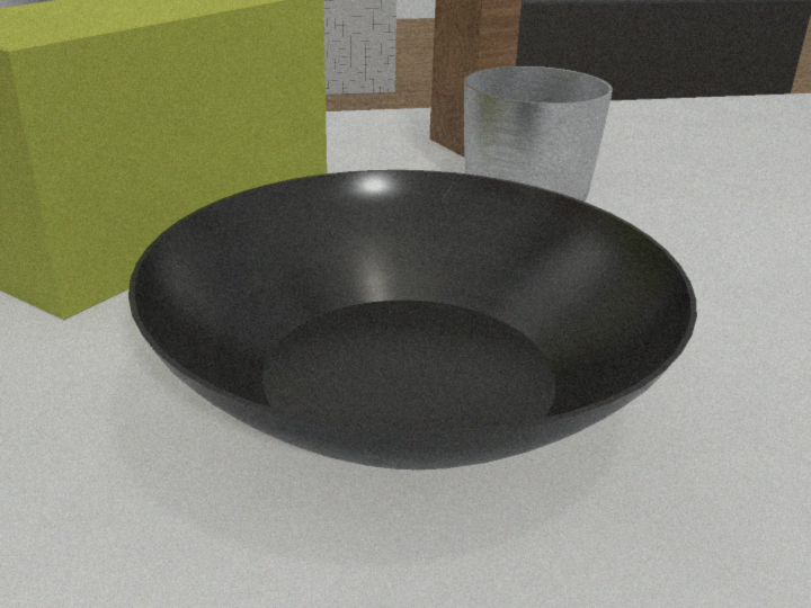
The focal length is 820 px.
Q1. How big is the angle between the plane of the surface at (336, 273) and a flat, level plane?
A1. 42°

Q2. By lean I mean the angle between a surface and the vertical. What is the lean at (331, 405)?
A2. 90°

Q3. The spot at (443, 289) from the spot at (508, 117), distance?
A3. 4.5 inches

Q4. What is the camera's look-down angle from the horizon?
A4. 29°

